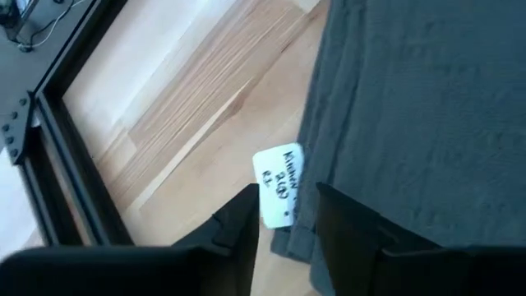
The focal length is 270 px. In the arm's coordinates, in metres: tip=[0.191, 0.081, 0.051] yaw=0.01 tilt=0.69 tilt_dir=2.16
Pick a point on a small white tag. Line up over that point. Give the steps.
Small white tag: pixel (279, 185)
Spot straight below the gripper: (323, 200)
Offset right in the picture ≈ -0.028 m
Offset up in the picture ≈ 0.010 m
Picture right, in the arm's axes = (cos(yaw), sin(yaw)) = (cos(0.01), sin(0.01)) = (1.000, 0.010)
Picture up, in the arm's axes = (-sin(yaw), cos(yaw)) = (-0.010, 1.000)
Move = offset right * picture right + offset up * picture up = -0.028 * (1.000, 0.010) + 0.010 * (-0.010, 1.000) = (-0.028, 0.010) m
Goal = tip + move = (0.191, 0.081) + (-0.028, 0.010) = (0.163, 0.091) m
Distance to move = sqrt((-0.028)^2 + 0.010^2) = 0.030 m
Lined up already (within 0.02 m)? 0.030 >= 0.02, so no
